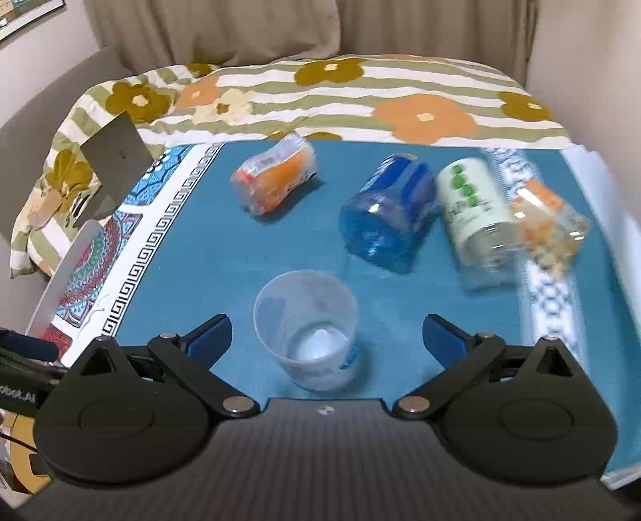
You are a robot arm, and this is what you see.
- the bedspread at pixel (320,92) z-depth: 90.0 cm
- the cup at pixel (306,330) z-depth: 23.1 cm
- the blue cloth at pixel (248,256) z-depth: 29.7 cm
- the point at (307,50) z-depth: 119.0 cm
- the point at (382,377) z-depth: 20.8 cm
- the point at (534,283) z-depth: 23.2 cm
